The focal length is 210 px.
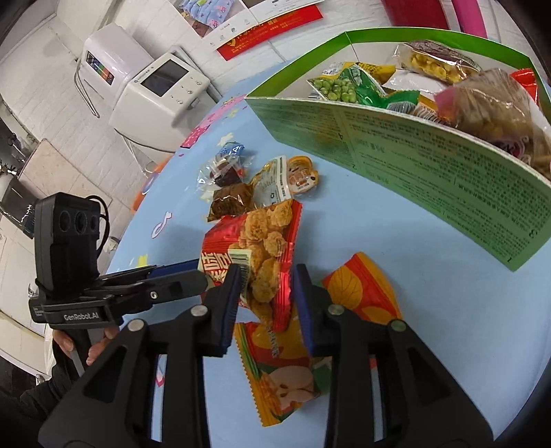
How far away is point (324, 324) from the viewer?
0.07 meters

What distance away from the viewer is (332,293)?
112 mm

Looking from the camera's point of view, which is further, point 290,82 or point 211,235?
point 290,82

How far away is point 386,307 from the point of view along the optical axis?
0.295 ft

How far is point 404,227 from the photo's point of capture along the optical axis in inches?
4.57

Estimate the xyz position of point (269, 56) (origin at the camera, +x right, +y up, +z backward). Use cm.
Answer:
(1.0, 48.3, -50.7)

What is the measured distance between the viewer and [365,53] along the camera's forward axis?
8.80 inches

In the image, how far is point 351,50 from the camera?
23.1 cm

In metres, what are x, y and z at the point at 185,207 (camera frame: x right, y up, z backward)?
(-0.118, 0.013, -0.295)

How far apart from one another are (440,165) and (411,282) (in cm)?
6.6

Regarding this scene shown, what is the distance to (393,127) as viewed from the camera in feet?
0.28

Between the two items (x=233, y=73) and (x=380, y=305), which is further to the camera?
(x=233, y=73)

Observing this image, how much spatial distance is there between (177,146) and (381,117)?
77.6 centimetres

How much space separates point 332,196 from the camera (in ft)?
0.53

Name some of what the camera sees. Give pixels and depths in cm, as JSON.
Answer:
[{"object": "green snack box", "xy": [430, 162], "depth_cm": 7.9}, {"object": "white machine", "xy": [162, 86], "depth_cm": 53.7}]

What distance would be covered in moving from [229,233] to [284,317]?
64 millimetres

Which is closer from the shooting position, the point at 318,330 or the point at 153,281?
the point at 318,330

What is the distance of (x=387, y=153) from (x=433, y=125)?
4.4cm
